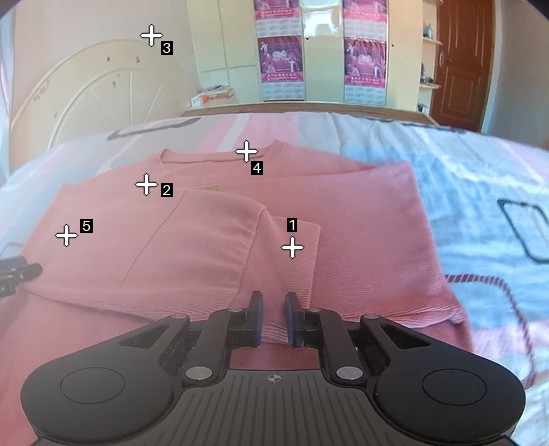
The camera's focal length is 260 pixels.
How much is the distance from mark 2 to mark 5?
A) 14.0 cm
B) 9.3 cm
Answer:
A
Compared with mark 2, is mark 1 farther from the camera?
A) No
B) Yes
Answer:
A
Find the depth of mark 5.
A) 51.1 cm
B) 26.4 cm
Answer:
B
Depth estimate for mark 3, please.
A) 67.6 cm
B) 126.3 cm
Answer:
B
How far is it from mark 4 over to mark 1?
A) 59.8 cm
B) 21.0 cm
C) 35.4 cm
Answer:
B
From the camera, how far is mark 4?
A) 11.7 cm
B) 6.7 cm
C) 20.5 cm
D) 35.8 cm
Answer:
D
